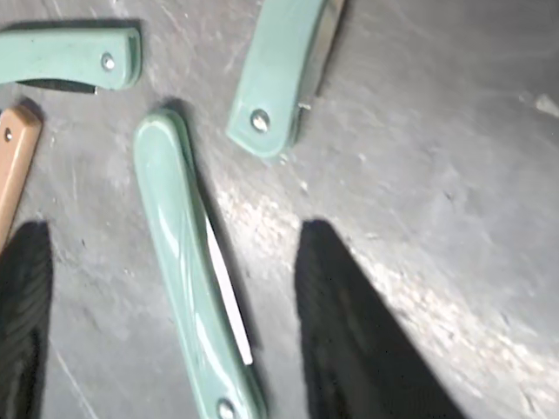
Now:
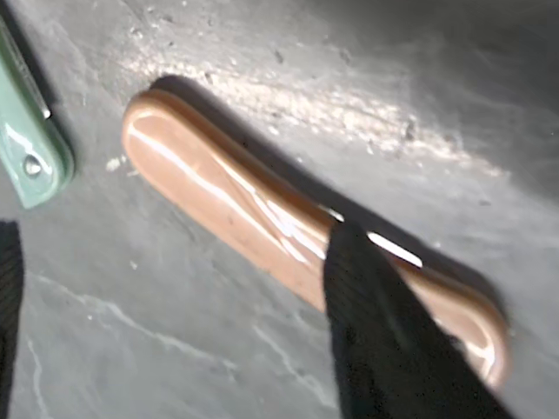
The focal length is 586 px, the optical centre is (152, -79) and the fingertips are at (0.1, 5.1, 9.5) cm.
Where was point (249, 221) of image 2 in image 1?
out of view
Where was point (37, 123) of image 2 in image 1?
[237, 364]
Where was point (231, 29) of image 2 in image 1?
[476, 351]
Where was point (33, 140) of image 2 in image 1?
[231, 382]
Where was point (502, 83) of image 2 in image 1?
out of view
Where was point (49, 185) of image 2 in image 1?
out of view
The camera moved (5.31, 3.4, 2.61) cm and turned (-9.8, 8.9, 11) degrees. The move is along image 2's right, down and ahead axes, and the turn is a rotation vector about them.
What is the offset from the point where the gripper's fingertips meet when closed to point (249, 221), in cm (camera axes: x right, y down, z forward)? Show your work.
Match in image 1: out of view, so can't triangulate
Depth by eye ≈ 14.3 cm
Right of the camera ≈ 2.4 cm
Down from the camera ≈ 6.9 cm
From the fingertips = (right, down, depth) - fingertips = (2.4, 6.9, 14.3) - (0.1, 5.1, 9.5) = (2.3, 1.8, 4.8) cm
Would closing now pinch that exact spot? no
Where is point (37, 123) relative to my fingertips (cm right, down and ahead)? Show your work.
Match in image 1: (237, 364)
Lens distortion: small
With the camera's turn undone = (237, 364) rotated by (9.8, -8.9, -11) degrees = (206, 205)
Disparity in x = 206 - 37 = 169 px
Pixels from centre = 206 - 152 = 54 px
Depth = (focal length × move right - pixels from centre × move ahead) / disparity = (586 × 5.31 - 54 × 2.61) / 169 = (3111.66 - 140.94) / 169 = 2970.72 / 169 = 17.6 cm
Right of the camera ≈ -3.4 cm
Down from the camera ≈ 5.7 cm
From the fingertips = (right, down, depth) - fingertips = (-3.4, 5.7, 17.6) - (0.1, 5.1, 9.5) = (-3.5, 0.6, 8.1) cm
Would closing now pinch that exact spot? no
